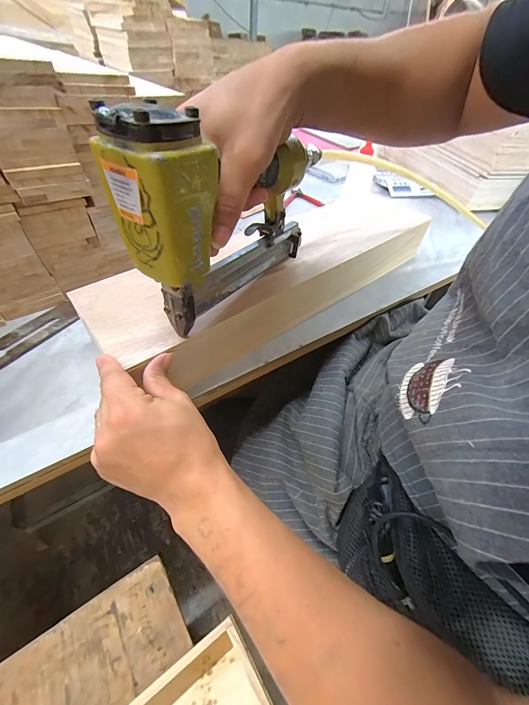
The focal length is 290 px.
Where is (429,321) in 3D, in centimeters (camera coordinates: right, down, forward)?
(17.6, -3.3, 31.1)

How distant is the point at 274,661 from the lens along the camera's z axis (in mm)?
162

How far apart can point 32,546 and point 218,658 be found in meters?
0.689

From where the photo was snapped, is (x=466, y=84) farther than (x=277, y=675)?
Yes

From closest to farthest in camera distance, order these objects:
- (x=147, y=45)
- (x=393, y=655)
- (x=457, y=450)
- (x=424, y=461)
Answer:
(x=393, y=655), (x=457, y=450), (x=424, y=461), (x=147, y=45)

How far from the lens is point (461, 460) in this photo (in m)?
0.183

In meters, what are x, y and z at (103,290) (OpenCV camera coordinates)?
(-0.178, -0.068, 0.322)

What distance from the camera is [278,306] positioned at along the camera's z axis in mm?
363

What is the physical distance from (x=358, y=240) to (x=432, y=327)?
20.7 centimetres

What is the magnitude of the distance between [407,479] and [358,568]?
0.105 meters

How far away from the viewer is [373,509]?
0.959 feet

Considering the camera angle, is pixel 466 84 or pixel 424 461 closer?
pixel 424 461

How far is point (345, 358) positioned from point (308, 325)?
72 mm

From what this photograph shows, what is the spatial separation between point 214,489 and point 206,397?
0.511ft

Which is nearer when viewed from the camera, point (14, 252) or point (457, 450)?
point (457, 450)

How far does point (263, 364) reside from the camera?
374 millimetres

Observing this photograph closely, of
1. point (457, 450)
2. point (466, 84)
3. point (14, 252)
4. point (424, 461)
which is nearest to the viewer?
point (457, 450)

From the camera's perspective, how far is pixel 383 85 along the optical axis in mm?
247

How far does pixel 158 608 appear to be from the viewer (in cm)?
39.0

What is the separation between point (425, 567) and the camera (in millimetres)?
264

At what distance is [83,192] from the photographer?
1.148 feet

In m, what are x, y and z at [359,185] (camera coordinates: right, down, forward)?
(0.261, -0.458, 0.800)

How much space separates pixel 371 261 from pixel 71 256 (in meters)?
0.435
